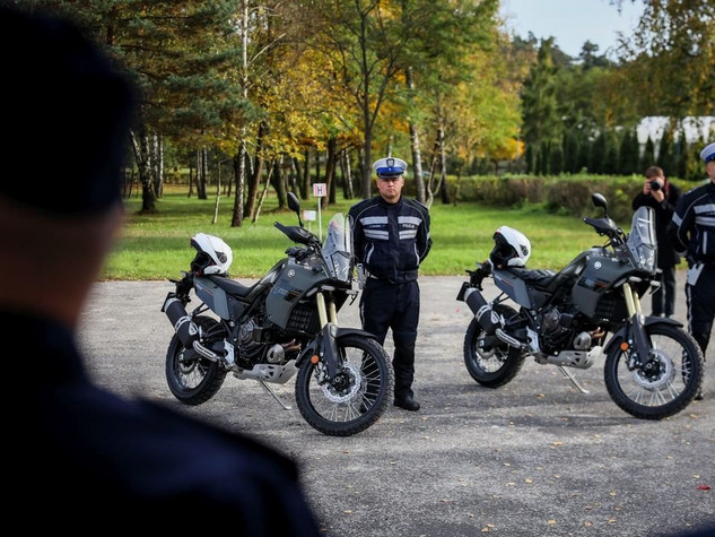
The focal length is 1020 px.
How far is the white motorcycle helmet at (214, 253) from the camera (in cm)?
775.0
